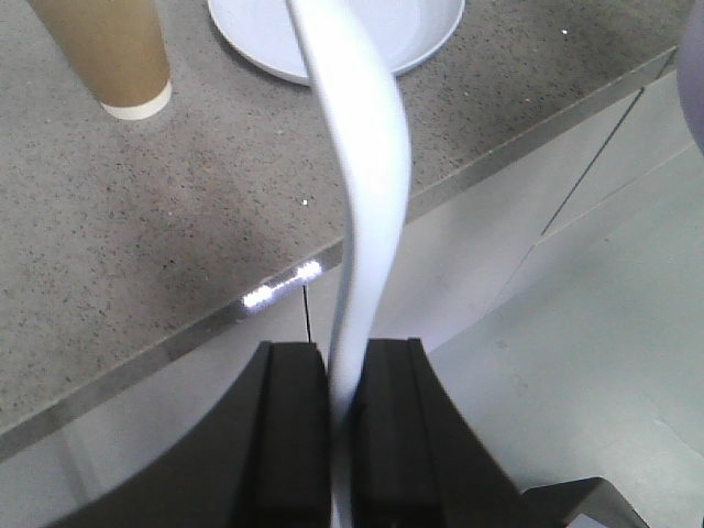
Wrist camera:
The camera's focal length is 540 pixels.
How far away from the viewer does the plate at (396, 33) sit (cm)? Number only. 49.0
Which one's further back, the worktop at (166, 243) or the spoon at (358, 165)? worktop
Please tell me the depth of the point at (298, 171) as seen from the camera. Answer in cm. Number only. 42.6
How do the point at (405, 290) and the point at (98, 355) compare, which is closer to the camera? point at (98, 355)
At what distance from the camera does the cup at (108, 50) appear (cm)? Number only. 37.9
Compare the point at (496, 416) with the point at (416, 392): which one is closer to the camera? point at (416, 392)
